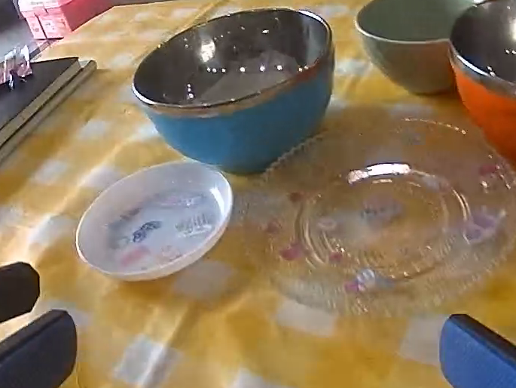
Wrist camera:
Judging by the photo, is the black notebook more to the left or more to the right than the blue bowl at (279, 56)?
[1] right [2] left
2
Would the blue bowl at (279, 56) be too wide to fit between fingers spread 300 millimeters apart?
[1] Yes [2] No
2
